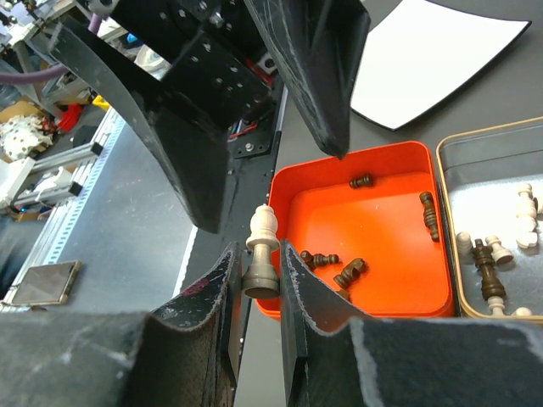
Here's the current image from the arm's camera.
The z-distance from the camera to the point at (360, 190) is 41.7 cm.
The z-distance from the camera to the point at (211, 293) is 8.9 cm.
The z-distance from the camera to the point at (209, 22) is 16.6 cm.
